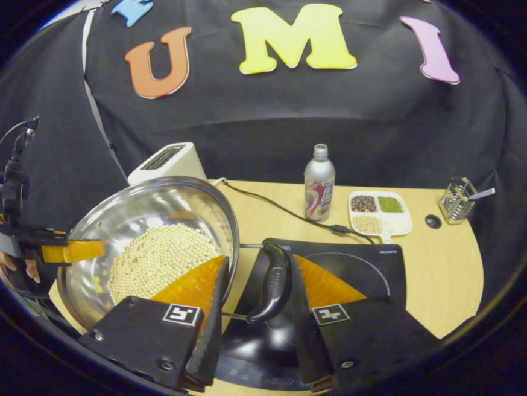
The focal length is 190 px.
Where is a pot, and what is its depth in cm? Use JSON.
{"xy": [138, 209], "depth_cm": 28.7}
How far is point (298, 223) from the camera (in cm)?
44.6
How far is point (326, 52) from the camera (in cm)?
42.1
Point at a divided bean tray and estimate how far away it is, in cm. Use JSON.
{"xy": [378, 210], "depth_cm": 40.7}
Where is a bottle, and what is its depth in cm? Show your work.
Location: (319, 185)
Opposite edges: (304, 183), (334, 183)
Apparent size = 334 - 304 = 30 px
Physical size: about 6.2 cm
Depth = focal length * physical size / apparent size = 190 * 6.2 / 30 = 39.3 cm
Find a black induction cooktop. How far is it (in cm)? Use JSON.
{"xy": [350, 269], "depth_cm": 26.7}
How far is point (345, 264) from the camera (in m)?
0.277
